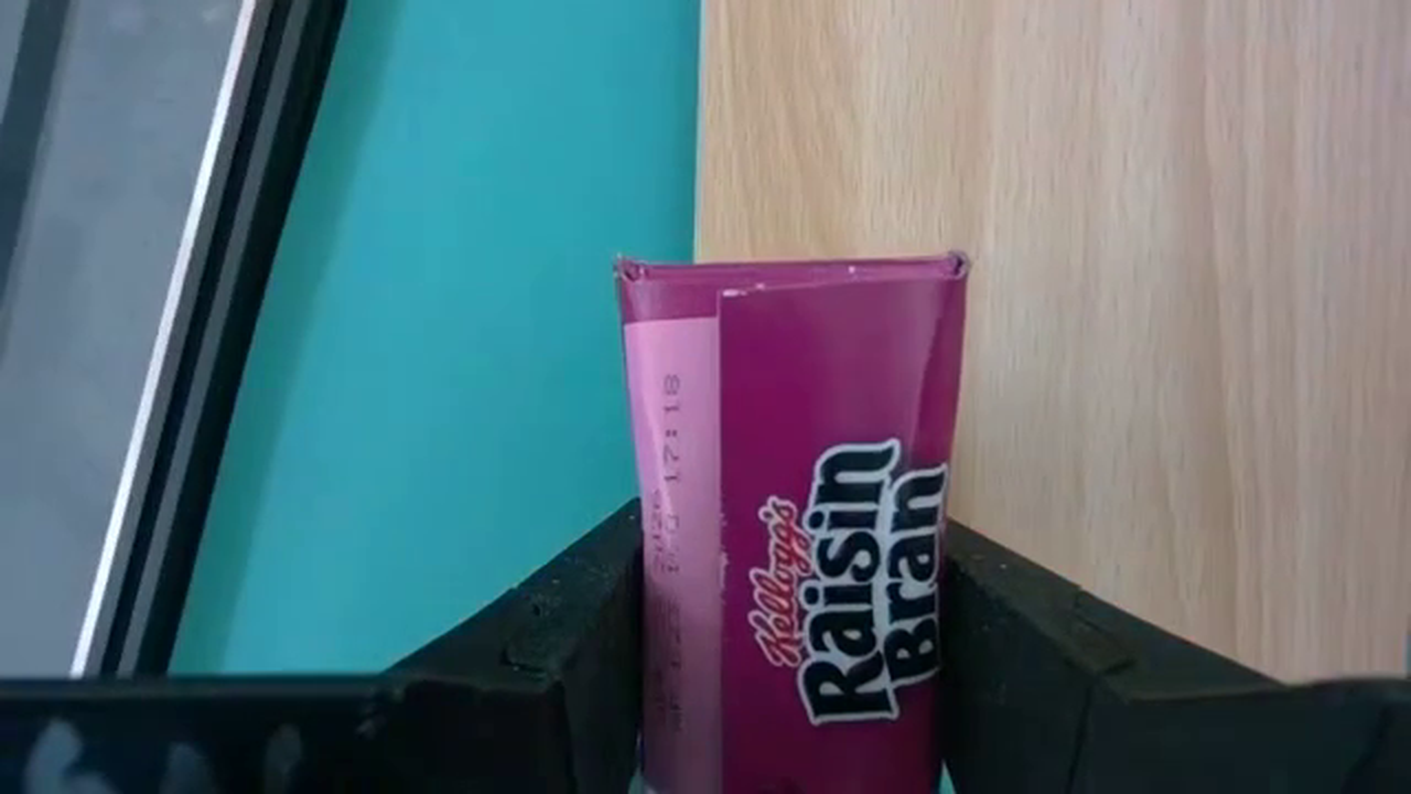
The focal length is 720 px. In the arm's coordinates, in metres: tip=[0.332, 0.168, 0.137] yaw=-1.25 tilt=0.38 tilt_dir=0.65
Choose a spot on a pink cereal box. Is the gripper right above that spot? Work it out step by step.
Pink cereal box: at (796, 508)
Going straight down, the gripper lands at: (778, 529)
Offset right in the image: about 0.003 m
Offset up in the image: about 0.007 m
Image right, in the arm's axes = (cos(yaw), sin(yaw)) = (cos(-1.25), sin(-1.25)) = (0.315, -0.949)
Image up, in the arm's axes = (-sin(yaw), cos(yaw)) = (0.949, 0.315)
Move = offset right * image right + offset up * image up = 0.003 * (0.315, -0.949) + 0.007 * (0.949, 0.315) = (0.008, -0.001) m
Goal = tip + move = (0.332, 0.168) + (0.008, -0.001) = (0.340, 0.167) m
Distance to move = sqrt(0.008^2 + (-0.001)^2) = 0.008 m
Lined up (within 0.02 m)? 0.008 < 0.02, so yes
